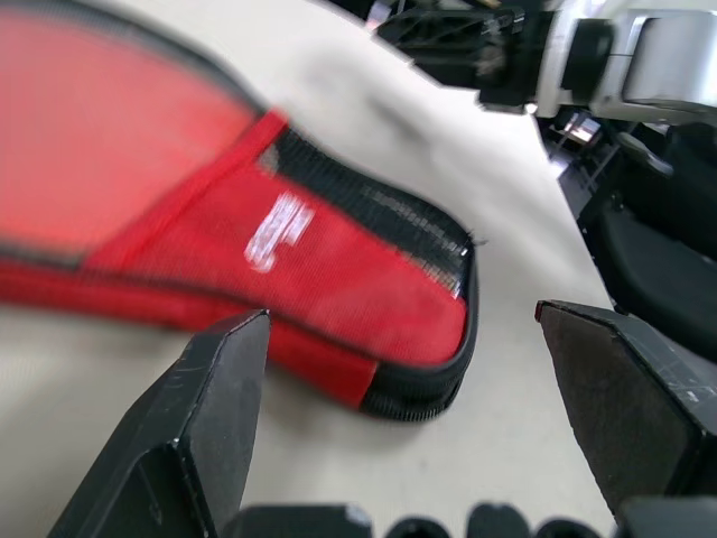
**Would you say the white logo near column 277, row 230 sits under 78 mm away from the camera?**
no

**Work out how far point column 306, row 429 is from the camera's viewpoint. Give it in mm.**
128 mm

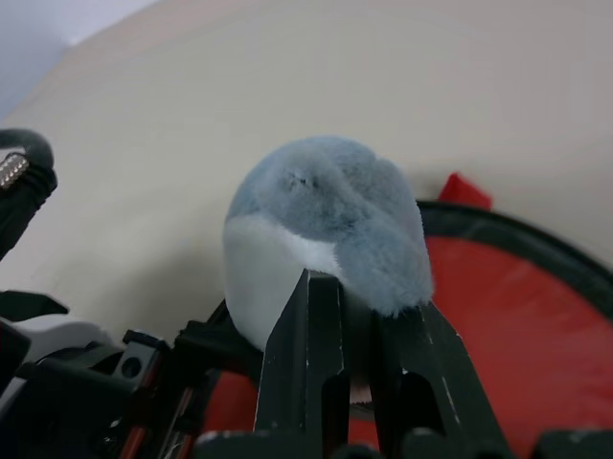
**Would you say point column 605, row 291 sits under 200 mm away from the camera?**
yes

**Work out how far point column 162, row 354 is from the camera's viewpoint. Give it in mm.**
123 mm

